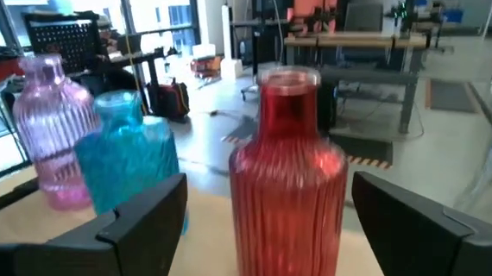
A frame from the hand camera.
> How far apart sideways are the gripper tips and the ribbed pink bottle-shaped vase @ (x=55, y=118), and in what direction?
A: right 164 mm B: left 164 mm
B
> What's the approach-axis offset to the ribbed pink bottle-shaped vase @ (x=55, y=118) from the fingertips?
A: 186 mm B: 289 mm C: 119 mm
C
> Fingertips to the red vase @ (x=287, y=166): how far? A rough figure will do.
14 mm
